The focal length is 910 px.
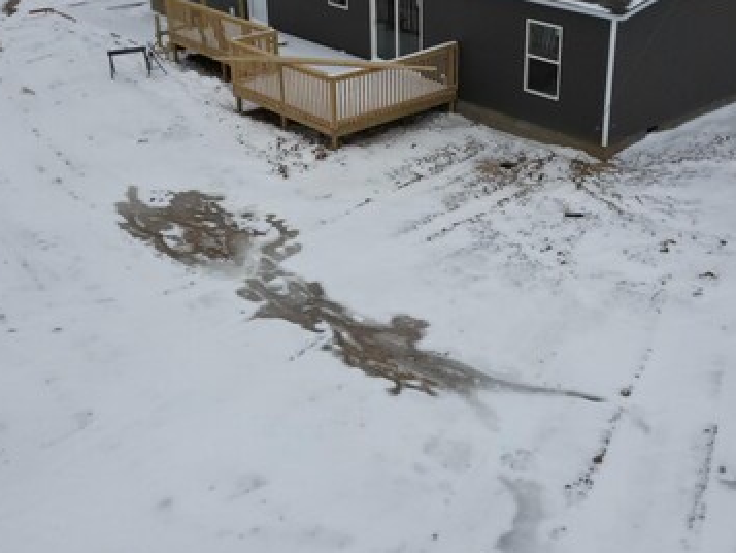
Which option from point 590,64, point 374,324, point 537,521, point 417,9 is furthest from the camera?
point 417,9

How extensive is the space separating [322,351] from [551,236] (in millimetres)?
3991

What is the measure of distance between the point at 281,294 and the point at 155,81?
854 centimetres

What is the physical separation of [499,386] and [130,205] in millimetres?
6738

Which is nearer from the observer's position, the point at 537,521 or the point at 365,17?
the point at 537,521

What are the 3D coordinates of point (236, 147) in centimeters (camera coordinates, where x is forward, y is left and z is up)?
(1548, 225, 221)

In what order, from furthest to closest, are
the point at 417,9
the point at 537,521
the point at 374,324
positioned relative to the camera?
1. the point at 417,9
2. the point at 374,324
3. the point at 537,521

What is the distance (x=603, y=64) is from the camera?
45.3 feet

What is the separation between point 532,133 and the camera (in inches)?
607

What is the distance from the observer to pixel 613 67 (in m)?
13.7

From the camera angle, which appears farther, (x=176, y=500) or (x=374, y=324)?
(x=374, y=324)

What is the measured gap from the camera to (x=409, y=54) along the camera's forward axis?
17.0 meters

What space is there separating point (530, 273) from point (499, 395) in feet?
8.33

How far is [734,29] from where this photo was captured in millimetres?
15883

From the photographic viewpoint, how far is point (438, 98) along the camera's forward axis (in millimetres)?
16052

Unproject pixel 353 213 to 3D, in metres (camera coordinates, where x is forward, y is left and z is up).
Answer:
(13.28, 0.21, 0.93)

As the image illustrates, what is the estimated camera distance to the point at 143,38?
68.1 ft

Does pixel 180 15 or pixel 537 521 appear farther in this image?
pixel 180 15

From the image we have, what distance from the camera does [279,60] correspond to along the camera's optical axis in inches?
606

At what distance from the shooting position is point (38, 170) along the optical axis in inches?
579

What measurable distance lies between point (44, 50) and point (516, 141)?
1093cm

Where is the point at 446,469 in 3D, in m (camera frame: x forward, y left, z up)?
(8.65, -0.74, -1.80)

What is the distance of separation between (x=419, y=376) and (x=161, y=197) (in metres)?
5.94
